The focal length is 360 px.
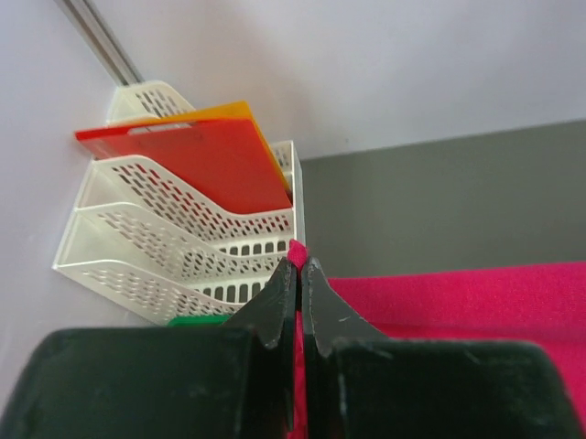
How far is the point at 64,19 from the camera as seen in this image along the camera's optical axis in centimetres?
48.0

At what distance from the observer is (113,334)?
34 mm

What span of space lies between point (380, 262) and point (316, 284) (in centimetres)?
54.9

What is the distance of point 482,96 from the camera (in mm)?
653

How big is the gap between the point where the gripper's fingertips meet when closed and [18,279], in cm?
37.6

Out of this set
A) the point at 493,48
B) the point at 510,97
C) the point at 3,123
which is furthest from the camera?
the point at 510,97

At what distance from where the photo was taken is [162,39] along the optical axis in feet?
1.786

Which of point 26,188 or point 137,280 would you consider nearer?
point 26,188

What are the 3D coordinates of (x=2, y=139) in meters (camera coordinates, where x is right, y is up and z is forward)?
(-0.313, 0.085, 0.374)

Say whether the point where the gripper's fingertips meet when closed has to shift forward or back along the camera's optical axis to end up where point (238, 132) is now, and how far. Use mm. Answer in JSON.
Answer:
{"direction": "forward", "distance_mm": 294}

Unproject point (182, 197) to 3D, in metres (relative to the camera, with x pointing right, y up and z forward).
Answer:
(-0.182, 0.036, 0.565)

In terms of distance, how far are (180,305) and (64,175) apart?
246 millimetres

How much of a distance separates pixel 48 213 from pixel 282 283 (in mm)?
428

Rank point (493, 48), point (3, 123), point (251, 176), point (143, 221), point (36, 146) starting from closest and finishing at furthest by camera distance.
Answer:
1. point (3, 123)
2. point (36, 146)
3. point (143, 221)
4. point (251, 176)
5. point (493, 48)

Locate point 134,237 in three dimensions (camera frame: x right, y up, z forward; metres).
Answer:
(-0.237, -0.025, 0.517)

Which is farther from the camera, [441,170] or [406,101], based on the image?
[441,170]

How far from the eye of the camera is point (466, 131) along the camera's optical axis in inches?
28.59

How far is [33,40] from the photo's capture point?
1.403ft

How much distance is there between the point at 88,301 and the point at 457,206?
620mm

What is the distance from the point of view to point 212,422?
0.097ft

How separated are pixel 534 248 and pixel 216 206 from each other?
21.11 inches

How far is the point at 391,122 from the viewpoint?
0.701 meters

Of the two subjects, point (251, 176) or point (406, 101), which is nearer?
point (251, 176)

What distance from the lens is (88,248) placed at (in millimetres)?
462

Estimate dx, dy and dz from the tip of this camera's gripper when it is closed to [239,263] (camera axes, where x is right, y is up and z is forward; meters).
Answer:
(-0.107, -0.061, 0.504)

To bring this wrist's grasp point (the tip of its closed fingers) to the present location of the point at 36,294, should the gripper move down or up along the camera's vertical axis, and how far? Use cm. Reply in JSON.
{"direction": "down", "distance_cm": 6.4}

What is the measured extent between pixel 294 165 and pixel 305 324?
0.603 meters
